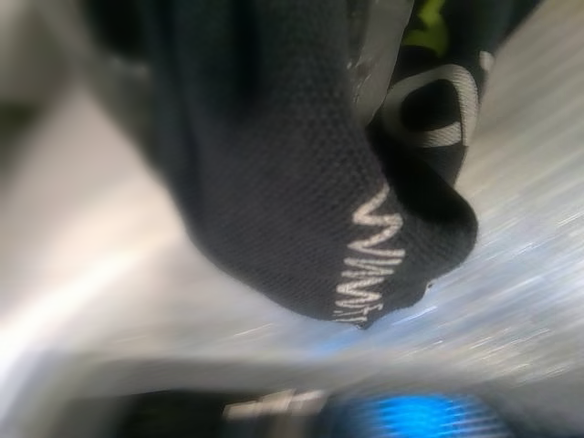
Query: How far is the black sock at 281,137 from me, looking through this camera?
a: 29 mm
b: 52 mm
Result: b
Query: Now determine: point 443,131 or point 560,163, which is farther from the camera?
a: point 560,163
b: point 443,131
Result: a
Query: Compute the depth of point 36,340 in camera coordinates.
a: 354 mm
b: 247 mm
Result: b
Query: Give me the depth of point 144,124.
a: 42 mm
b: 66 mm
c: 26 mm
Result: b
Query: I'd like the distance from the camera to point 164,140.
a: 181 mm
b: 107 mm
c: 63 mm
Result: c
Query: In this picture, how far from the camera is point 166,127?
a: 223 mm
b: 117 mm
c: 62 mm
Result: c
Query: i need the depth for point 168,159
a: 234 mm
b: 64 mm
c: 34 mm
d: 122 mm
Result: b
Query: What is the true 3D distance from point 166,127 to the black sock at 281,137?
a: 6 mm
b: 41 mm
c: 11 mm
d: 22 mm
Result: d
